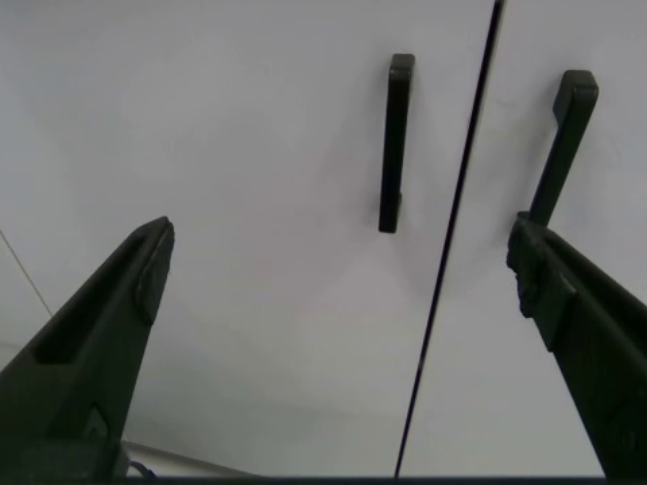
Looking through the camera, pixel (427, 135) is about 24.8 centimeters away.
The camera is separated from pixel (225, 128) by 27.8 centimeters.
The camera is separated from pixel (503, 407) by 36.8 centimeters.
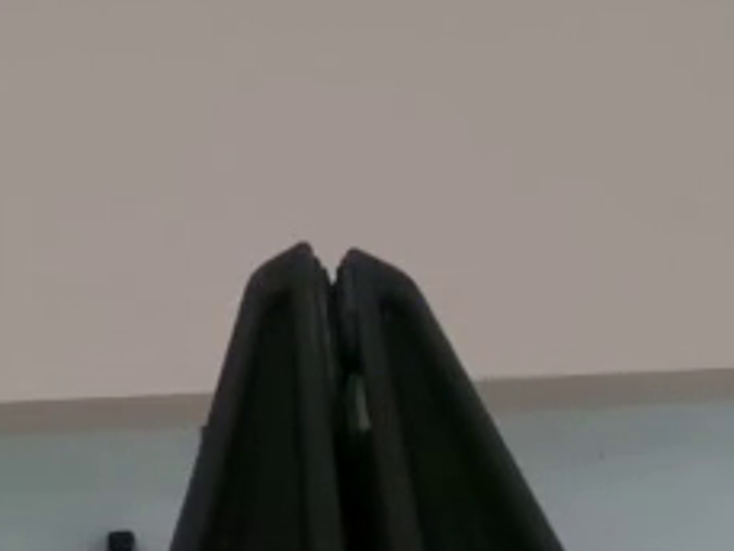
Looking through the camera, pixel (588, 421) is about 41.1 centimeters away.
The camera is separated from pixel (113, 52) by 56.2 centimeters.
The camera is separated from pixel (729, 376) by 40.6 centimeters.
